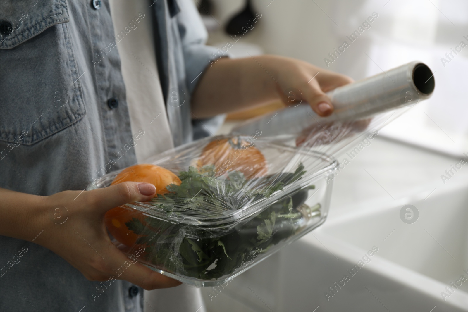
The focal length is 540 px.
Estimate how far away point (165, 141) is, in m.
0.688
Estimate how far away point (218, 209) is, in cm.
45.8
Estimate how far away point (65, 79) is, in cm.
53.0
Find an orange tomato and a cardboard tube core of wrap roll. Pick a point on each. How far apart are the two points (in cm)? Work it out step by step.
Orange tomato: pixel (127, 214), depth ≈ 48.3 cm
Cardboard tube core of wrap roll: pixel (353, 101), depth ≈ 58.9 cm
Gap across the image ≈ 25.2 cm
Depth gap = 58.9 - 48.3 = 10.6 cm
Straight-line distance = sqrt(gap across the image^2 + depth gap^2) = sqrt(25.2^2 + 10.6^2) = 27.3 cm
